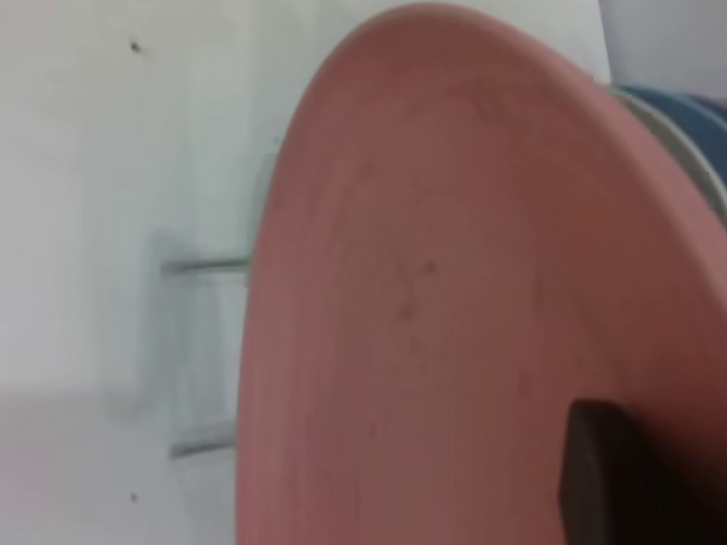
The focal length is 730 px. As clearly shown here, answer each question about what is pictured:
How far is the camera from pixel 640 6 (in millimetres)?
512

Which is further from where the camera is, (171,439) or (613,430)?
(171,439)

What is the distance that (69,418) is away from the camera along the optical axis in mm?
315

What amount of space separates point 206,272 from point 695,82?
34.3cm

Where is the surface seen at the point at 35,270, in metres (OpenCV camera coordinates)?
(-0.141, -0.001, 0.316)

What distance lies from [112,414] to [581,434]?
25.6 centimetres

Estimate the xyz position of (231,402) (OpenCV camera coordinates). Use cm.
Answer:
(-6.3, 6.3, 35.2)

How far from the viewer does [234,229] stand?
363mm

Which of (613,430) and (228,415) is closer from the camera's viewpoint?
(613,430)

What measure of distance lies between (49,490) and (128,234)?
0.12 meters

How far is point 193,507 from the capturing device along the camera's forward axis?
13.29 inches

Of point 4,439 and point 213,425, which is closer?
point 4,439

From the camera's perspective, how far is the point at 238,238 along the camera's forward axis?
36.4 centimetres

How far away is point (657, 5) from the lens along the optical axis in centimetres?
50.2

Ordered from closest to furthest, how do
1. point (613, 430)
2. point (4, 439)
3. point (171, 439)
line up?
point (613, 430)
point (4, 439)
point (171, 439)

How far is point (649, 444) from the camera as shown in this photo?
10.8 cm

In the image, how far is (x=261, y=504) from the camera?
0.28 meters

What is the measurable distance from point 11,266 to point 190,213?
0.270ft

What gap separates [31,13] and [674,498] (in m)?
0.33

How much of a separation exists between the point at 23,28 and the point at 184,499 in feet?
0.73

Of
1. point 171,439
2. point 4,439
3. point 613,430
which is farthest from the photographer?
point 171,439

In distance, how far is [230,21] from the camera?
376 millimetres

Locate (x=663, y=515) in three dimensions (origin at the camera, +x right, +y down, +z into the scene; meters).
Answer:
(0.037, 0.030, 0.091)
